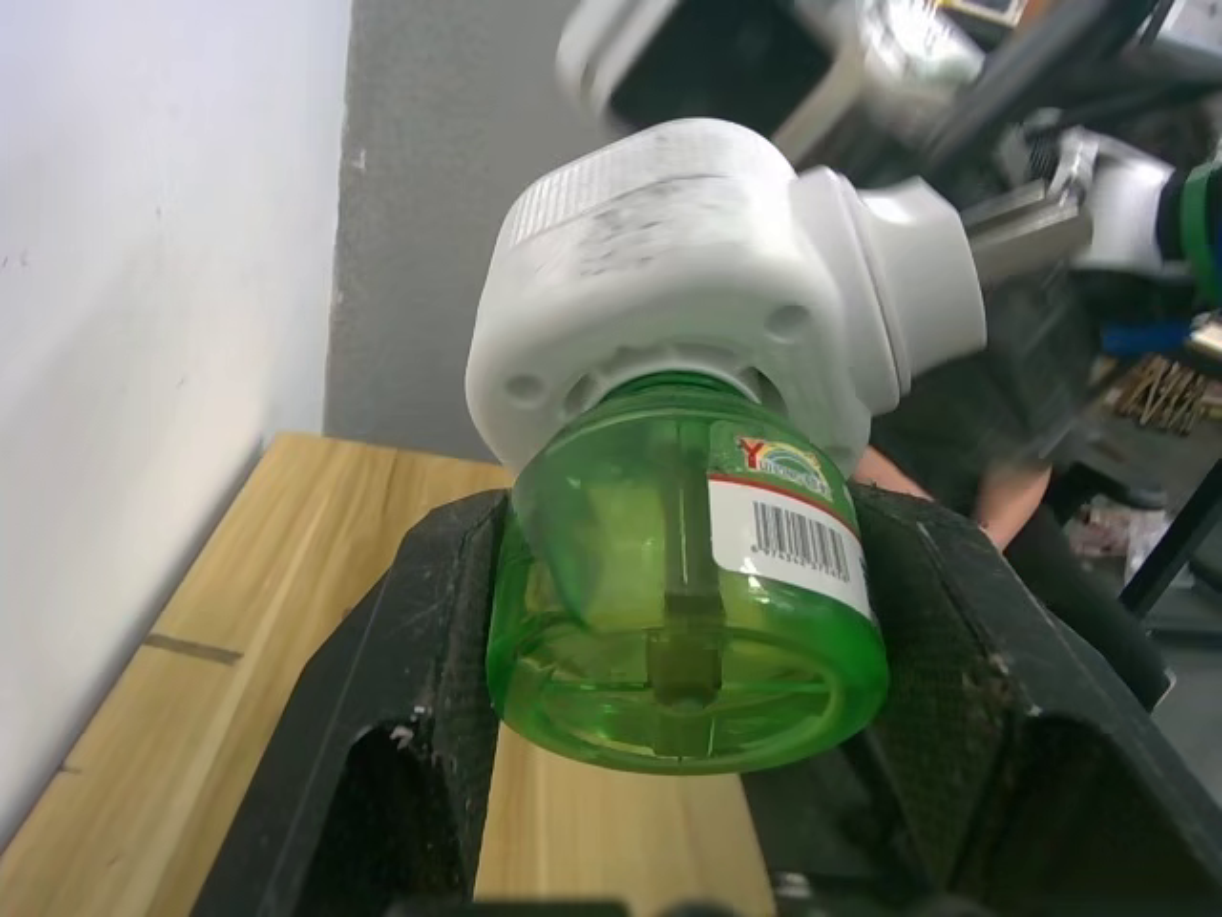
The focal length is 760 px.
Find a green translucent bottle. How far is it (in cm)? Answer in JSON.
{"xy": [684, 629], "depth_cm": 6.4}
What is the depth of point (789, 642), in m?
0.066
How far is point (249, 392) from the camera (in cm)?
48.2
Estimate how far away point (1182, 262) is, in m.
0.238
